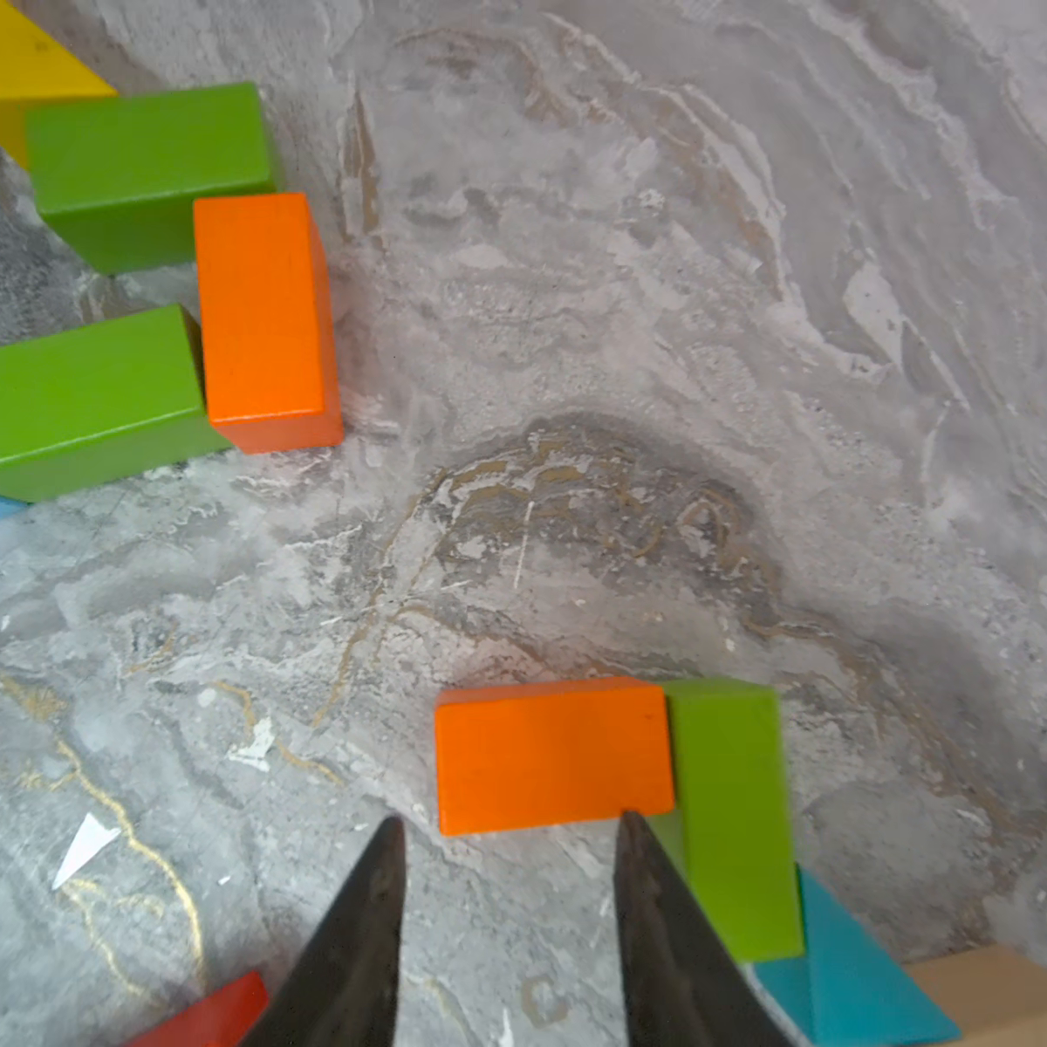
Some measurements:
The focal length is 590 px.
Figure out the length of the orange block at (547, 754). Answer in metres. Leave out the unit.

0.060

